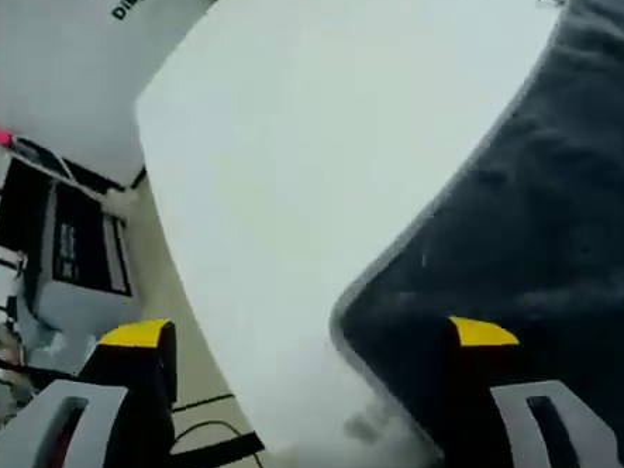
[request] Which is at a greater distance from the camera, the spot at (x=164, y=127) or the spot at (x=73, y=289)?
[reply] the spot at (x=73, y=289)
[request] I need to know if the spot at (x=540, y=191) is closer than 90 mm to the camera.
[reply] no
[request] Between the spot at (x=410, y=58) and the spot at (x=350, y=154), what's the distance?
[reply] 109 mm
